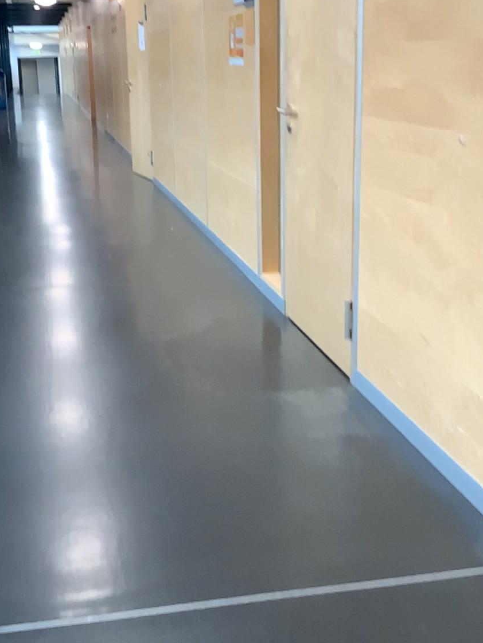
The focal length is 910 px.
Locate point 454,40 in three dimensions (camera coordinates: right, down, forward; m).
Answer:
(0.61, -0.80, 2.60)

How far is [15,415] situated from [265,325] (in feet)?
5.19

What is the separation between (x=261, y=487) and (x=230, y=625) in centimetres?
72

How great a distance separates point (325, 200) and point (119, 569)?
2027mm

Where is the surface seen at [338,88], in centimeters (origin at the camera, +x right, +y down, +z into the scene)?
(39, -93, 362)

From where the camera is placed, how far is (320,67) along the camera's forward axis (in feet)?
12.7

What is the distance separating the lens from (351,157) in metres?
3.56

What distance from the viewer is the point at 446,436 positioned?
2915mm

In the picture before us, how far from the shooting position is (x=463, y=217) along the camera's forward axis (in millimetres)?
2667

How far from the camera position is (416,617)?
2239 millimetres

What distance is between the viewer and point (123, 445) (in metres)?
3.19

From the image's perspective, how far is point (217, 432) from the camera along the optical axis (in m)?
3.31

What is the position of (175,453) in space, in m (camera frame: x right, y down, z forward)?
(-0.23, 0.45, 3.12)

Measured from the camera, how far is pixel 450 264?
2780mm

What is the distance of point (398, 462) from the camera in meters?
3.06
